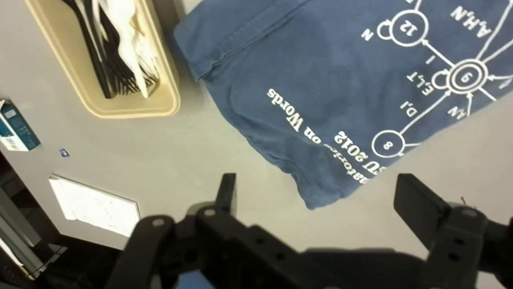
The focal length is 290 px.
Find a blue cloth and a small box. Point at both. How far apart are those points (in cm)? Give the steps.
Blue cloth: at (341, 77), depth ≈ 27.2 cm
Small box: at (18, 139), depth ≈ 54.3 cm
Offset in the image plane ≈ 52.1 cm
Depth offset = 54.3 - 27.2 = 27.1 cm
Distance = √(offset in the image plane² + depth offset²) = √(52.1² + 27.1²) = 58.7 cm
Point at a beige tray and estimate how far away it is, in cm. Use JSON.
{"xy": [54, 15], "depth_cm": 35.9}
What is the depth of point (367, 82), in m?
0.26
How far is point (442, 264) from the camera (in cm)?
8.0
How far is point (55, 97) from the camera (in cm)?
48.5
